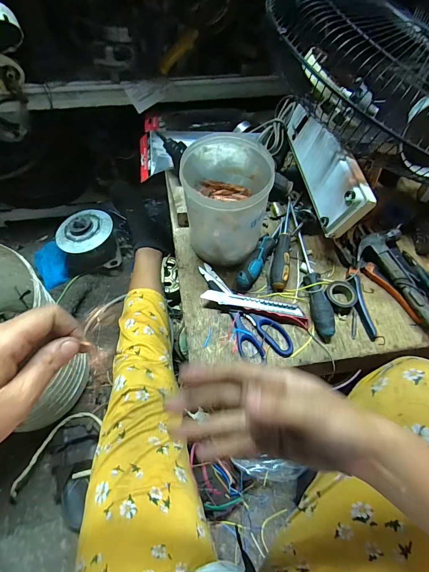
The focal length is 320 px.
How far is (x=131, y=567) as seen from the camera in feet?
1.319

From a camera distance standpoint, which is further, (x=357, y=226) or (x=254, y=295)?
(x=357, y=226)

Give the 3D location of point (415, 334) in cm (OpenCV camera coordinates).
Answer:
(33.5, 8.1, 53.3)

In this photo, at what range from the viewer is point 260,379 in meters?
0.252

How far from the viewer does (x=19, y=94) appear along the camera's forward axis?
26.44 inches

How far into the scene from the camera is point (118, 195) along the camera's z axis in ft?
2.687

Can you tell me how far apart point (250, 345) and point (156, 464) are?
0.228 metres

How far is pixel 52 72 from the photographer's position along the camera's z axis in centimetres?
71.5

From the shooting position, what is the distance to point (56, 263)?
90.8 cm

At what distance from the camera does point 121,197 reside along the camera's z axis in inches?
32.43

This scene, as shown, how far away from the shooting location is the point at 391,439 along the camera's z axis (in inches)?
9.30

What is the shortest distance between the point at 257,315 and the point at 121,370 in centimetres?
25.7

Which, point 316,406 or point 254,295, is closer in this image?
point 316,406

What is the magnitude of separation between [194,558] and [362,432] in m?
0.360

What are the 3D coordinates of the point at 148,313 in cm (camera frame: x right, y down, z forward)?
(-14.3, 6.0, 69.1)

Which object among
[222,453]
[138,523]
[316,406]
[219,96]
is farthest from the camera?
[219,96]

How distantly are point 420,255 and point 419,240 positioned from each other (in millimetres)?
33

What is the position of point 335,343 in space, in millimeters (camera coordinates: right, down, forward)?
(199, 95, 528)

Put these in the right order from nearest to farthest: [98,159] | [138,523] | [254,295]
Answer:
[138,523] → [254,295] → [98,159]

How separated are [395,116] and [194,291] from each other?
1.418ft

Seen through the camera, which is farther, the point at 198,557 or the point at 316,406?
the point at 198,557

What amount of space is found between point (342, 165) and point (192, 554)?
24.18 inches

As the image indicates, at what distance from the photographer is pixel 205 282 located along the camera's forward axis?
0.568 metres
